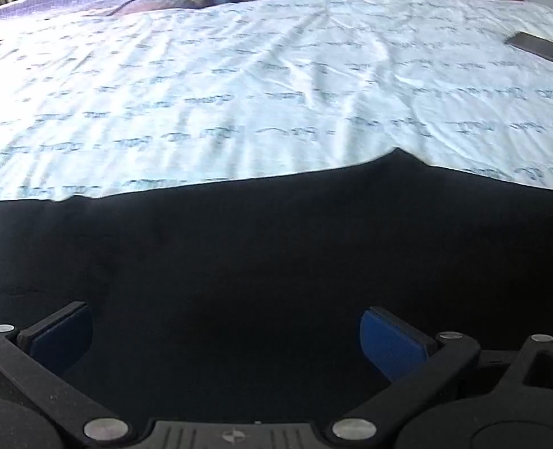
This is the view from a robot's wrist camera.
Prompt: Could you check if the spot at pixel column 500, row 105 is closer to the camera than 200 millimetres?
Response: Nope

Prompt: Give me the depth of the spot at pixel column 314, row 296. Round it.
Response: Measured from the camera, the spot at pixel column 314, row 296 is 8 inches away.

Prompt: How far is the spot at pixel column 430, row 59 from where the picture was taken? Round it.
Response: The spot at pixel column 430, row 59 has a depth from the camera of 17 inches.

